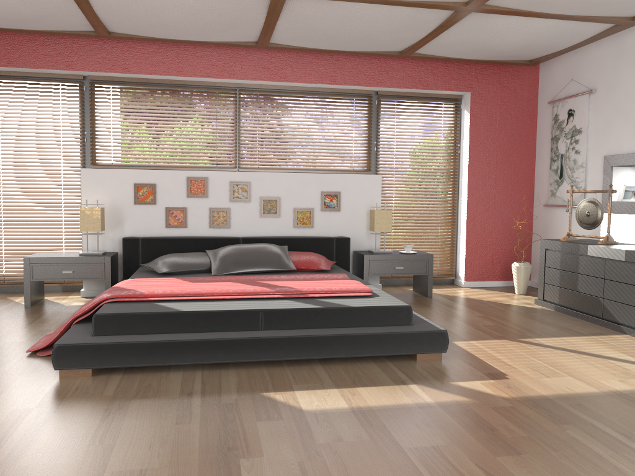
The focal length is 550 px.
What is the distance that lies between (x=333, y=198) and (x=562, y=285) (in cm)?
226

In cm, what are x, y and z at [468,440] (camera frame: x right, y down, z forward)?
(60, 81, 219)

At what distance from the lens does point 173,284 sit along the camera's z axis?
3724 millimetres

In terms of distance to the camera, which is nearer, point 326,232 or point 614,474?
point 614,474

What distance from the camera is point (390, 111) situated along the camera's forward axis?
5897mm

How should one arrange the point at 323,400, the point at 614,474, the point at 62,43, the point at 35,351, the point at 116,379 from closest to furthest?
1. the point at 614,474
2. the point at 323,400
3. the point at 116,379
4. the point at 35,351
5. the point at 62,43

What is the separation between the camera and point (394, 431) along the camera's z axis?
7.45 ft

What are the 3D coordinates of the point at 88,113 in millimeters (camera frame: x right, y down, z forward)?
(-2226, -1214, 5343)

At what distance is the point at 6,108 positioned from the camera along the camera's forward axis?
5.19 m

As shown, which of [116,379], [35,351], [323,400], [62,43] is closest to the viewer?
[323,400]

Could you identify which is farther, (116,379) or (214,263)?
(214,263)

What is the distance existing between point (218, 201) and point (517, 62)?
3.35 m

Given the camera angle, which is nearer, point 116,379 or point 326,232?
point 116,379

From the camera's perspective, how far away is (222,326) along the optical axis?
3.14 m

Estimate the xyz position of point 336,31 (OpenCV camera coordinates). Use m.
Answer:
(0.16, -1.70, 4.51)

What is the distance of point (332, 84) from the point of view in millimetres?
5574

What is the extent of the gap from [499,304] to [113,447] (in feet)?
12.7

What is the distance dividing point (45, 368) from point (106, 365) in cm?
42

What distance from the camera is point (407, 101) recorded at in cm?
594

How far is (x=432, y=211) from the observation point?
6137mm

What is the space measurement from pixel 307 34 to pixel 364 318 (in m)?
2.62

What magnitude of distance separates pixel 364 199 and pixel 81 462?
4.07 meters

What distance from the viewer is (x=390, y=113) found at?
596 centimetres
